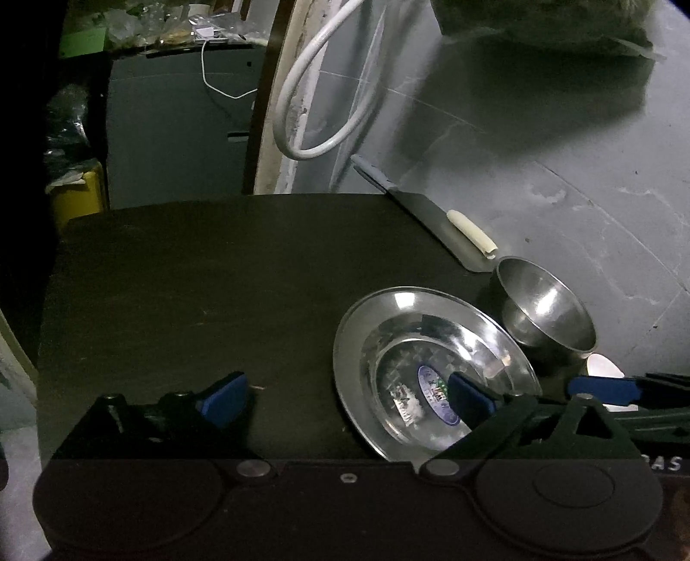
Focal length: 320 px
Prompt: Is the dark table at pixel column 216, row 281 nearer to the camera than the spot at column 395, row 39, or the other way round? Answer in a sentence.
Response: The dark table at pixel column 216, row 281 is nearer.

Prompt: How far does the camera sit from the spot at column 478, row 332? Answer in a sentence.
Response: That's 239 millimeters.

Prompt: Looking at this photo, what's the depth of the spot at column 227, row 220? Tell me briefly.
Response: 295 millimeters, roughly.

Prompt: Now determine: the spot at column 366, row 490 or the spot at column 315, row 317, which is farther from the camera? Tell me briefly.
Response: Farther: the spot at column 315, row 317

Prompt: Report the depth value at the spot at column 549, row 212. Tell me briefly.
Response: 324 millimeters or so.

